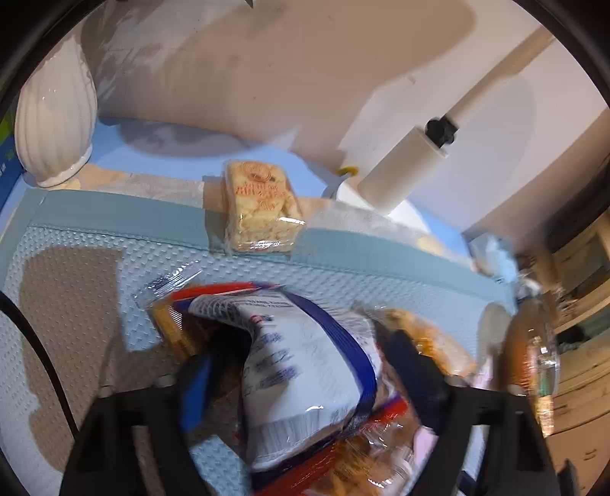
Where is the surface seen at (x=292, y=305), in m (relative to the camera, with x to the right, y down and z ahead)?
(-0.006, 0.015, 0.097)

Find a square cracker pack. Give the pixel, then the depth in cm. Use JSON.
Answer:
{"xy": [259, 206], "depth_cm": 14.5}

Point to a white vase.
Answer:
(53,114)

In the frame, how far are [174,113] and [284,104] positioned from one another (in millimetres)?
129

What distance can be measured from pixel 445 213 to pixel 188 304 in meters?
0.406

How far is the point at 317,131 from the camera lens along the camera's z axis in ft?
0.784

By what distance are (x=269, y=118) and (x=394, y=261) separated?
20.3cm

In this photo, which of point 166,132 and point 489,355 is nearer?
point 166,132

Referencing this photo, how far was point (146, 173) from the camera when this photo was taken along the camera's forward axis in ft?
0.535

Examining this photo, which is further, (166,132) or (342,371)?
(166,132)

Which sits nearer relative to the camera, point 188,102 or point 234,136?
point 188,102

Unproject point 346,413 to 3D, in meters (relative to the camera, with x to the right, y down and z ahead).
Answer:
(0.013, 0.047, 0.067)

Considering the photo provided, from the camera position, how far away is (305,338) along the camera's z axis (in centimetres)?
7.9

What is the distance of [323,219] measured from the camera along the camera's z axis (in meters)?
0.201

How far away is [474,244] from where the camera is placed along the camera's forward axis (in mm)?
382

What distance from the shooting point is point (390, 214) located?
0.257 metres

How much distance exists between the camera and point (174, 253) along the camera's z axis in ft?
0.448

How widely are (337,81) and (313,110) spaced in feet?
0.148

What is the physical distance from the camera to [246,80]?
176 mm

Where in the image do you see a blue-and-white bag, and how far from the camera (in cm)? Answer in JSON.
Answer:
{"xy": [305, 366], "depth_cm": 6.9}
